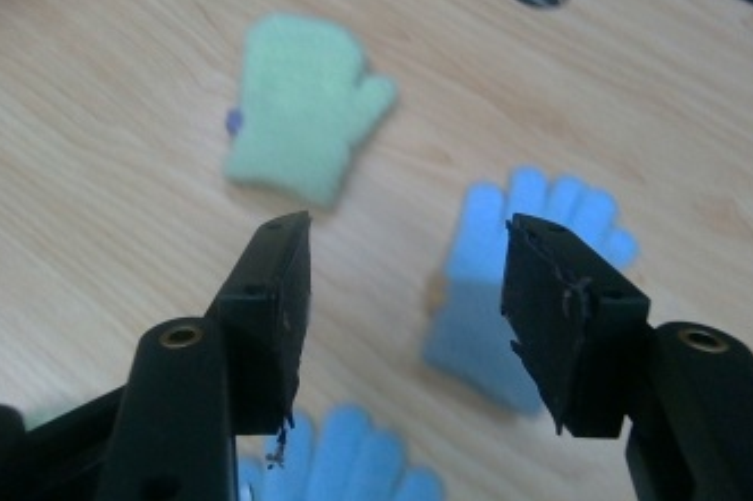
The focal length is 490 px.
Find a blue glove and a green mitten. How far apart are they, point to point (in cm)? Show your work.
Blue glove: pixel (470, 289), depth ≈ 23.2 cm
Green mitten: pixel (300, 139), depth ≈ 24.7 cm
Difference in the image plane ≈ 11.0 cm
Depth difference = 24.7 − 23.2 = 1.5 cm
Distance = √(difference in the image plane² + depth difference²) = √(11.0² + 1.5²) = 11.1 cm
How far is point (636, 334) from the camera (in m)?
0.07
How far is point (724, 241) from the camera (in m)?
0.27
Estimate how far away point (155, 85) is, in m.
0.28
